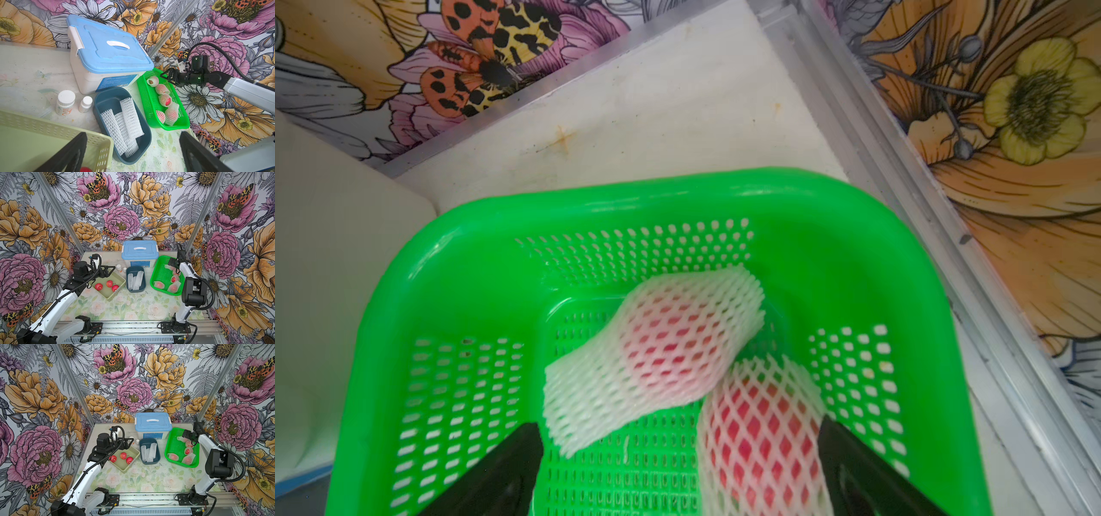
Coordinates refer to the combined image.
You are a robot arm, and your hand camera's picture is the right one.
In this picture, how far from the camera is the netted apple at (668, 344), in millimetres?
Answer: About 146 millimetres.
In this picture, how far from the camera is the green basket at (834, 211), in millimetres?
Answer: About 126 millimetres.
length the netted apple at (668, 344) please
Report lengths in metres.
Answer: Best guess, 0.136 metres.
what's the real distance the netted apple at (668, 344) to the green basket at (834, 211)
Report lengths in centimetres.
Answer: About 9.6 centimetres apart.
